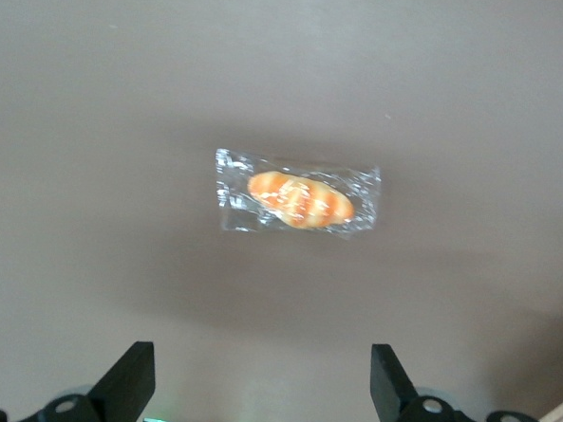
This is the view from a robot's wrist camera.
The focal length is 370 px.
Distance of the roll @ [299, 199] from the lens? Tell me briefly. 433 mm or so.
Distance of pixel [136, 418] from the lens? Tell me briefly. 129 mm or so.
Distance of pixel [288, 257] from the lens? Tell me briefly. 499 mm or so.
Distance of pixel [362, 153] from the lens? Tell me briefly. 444 mm or so.
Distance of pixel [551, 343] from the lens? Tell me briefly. 526 mm or so.
